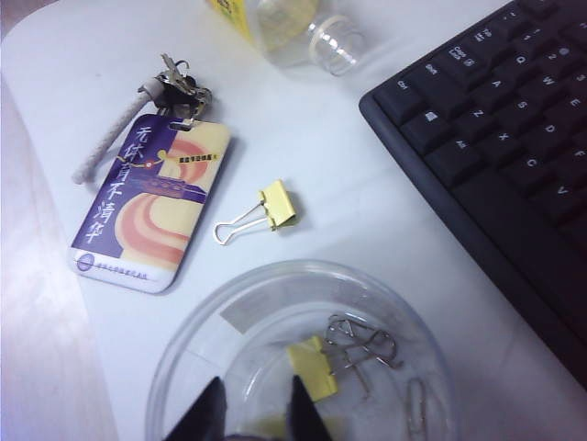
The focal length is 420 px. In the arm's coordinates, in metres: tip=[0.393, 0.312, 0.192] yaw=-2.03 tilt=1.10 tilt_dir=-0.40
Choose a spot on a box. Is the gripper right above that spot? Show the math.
Box: at (276, 268)
Spot straight below the gripper: (304, 426)
Error right in the picture ≈ -0.016 m
Error up in the picture ≈ 0.075 m
Picture right, in the arm's axes = (cos(yaw), sin(yaw)) = (cos(-2.03), sin(-2.03)) = (-0.443, -0.896)
Picture up, in the arm's axes = (-sin(yaw), cos(yaw)) = (0.896, -0.443)
Move = error right × picture right + error up × picture up = -0.016 × (-0.443, -0.896) + 0.075 × (0.896, -0.443) = (0.074, -0.019) m
New position = tip + move = (0.393, 0.312) + (0.074, -0.019) = (0.467, 0.293) m
Length of the move = √(0.074² + (-0.019)²) = 0.076 m
Lined up (within 0.02 m)? 0.076 ≥ 0.02, so no
